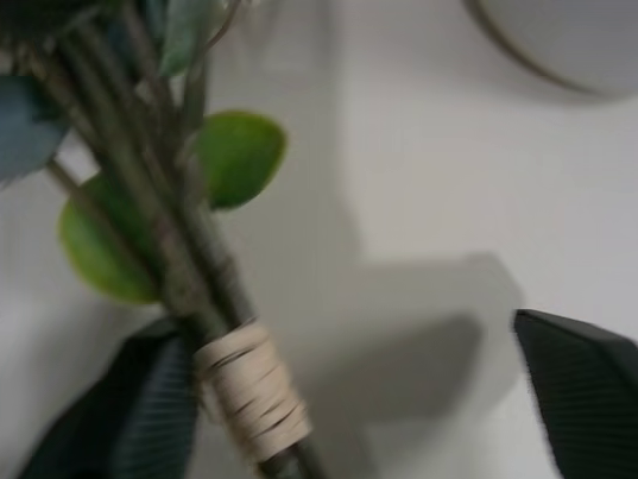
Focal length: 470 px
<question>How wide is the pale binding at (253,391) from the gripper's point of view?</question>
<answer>1.5 centimetres.</answer>
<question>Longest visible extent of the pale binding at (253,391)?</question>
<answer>2.3 centimetres.</answer>
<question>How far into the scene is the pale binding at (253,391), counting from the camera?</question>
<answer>8.3 centimetres.</answer>
